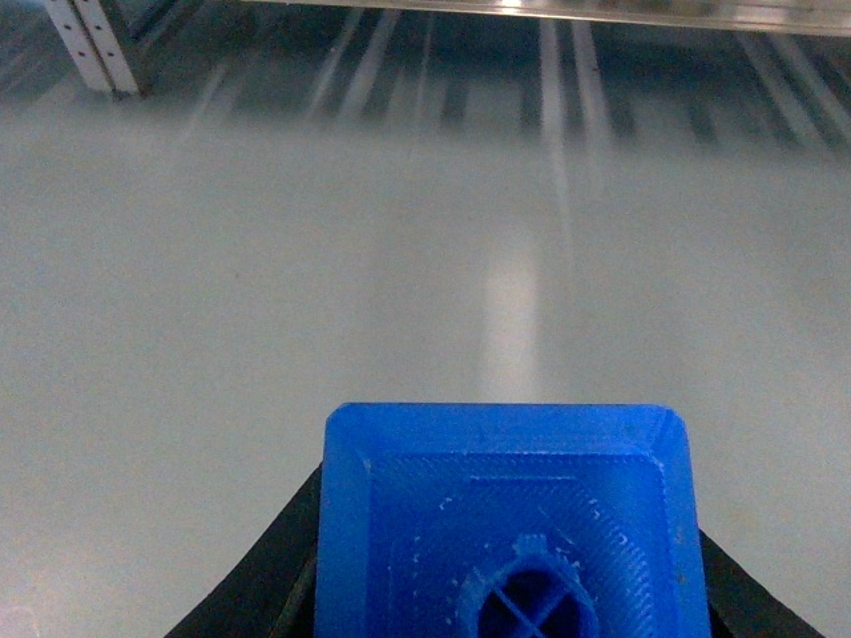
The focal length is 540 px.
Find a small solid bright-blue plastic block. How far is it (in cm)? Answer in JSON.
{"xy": [488, 521], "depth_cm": 6.2}
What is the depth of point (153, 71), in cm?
127.4
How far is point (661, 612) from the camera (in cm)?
5.9
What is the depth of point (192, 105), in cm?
118.2
